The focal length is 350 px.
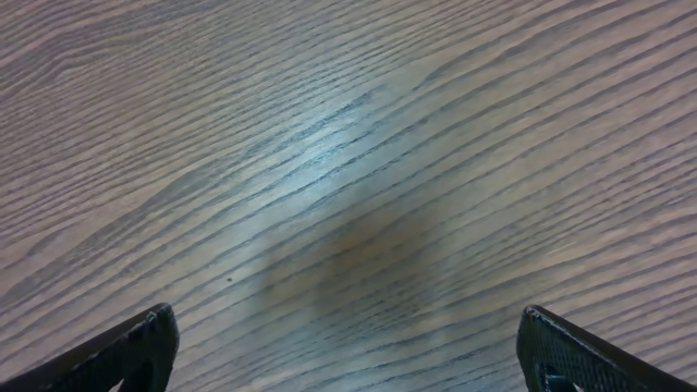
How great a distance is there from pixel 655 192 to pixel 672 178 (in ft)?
0.038

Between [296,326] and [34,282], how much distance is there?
0.491ft

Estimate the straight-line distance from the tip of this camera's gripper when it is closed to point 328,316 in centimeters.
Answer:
9.9

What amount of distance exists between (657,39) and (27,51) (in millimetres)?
343

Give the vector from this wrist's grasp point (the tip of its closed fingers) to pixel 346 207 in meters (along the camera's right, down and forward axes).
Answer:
(0.001, -0.028, 0.094)

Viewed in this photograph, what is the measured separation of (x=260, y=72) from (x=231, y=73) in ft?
0.054

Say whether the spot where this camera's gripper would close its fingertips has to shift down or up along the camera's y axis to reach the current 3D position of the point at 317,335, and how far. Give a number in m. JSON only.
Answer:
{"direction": "down", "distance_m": 0.041}

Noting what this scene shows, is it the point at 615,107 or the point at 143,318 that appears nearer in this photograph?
the point at 143,318

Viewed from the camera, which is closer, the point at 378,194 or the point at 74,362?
the point at 74,362

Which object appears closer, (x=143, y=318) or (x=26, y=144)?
(x=143, y=318)

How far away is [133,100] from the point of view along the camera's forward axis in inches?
7.68

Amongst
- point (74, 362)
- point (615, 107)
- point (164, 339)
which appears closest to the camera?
point (74, 362)

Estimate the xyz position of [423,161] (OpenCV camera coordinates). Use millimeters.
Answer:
(41, -17, 188)

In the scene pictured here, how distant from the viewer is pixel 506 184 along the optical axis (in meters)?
0.186

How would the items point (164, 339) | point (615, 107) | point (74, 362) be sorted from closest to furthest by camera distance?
point (74, 362) → point (164, 339) → point (615, 107)

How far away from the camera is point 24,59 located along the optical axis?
0.198 meters

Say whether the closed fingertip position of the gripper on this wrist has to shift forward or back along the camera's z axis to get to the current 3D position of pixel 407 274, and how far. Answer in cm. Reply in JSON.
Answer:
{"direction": "forward", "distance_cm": 9.2}

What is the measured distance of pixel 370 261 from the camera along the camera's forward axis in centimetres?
18.8

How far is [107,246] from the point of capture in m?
0.194

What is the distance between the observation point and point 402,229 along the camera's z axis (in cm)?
18.7

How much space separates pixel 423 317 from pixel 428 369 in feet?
0.091

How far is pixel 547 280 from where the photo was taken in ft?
0.604

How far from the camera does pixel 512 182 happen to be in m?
0.185

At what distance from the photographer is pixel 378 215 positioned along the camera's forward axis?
188 mm

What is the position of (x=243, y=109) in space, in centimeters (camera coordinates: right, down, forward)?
(-5.5, -4.6, 19.2)

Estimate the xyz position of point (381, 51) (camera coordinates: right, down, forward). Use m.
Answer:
(0.020, -0.077, 0.189)

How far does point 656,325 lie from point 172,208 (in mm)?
263
